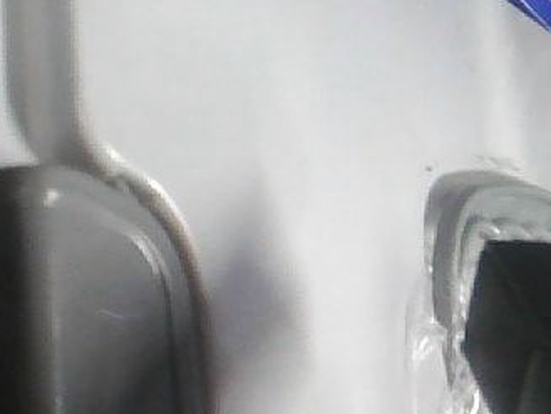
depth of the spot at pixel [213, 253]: 12.2 cm
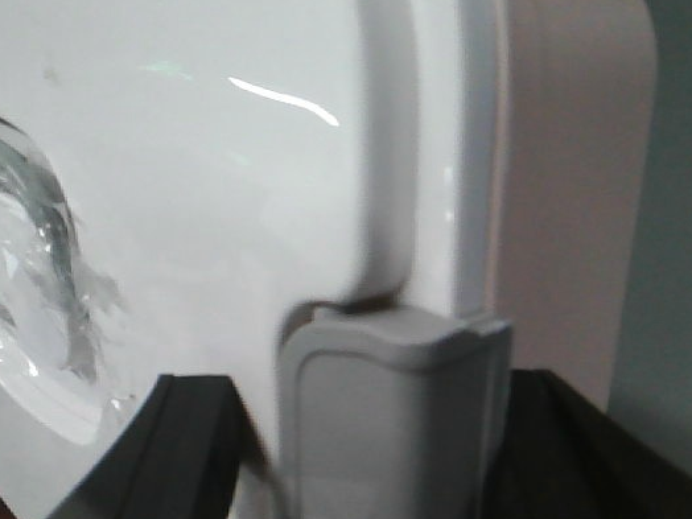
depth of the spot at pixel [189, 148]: 10.1 cm
